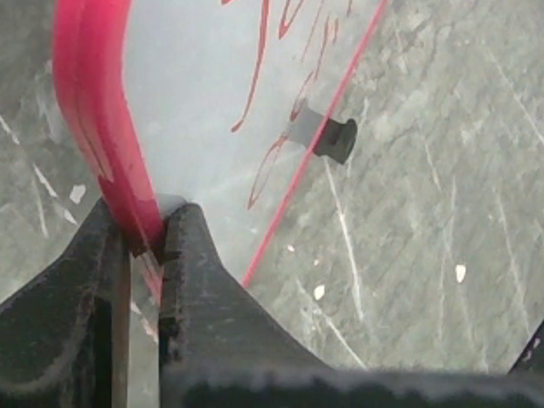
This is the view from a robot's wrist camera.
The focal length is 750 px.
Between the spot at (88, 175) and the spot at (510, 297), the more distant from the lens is the spot at (510, 297).
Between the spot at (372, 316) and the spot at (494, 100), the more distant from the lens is the spot at (494, 100).
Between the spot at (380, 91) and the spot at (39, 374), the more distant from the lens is the spot at (380, 91).
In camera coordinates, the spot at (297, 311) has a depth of 39.2 centimetres.
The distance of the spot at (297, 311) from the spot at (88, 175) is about 13.2 centimetres.
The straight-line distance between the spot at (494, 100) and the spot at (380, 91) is 9.7 centimetres.
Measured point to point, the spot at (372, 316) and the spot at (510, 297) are 11.4 centimetres apart.
